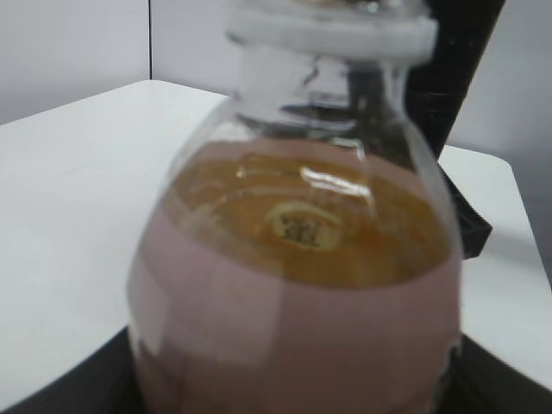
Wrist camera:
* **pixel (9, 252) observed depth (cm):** 24
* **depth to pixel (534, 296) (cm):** 26
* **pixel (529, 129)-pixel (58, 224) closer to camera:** pixel (58, 224)
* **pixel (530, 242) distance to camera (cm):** 32
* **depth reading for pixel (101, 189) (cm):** 31
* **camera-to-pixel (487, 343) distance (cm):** 22
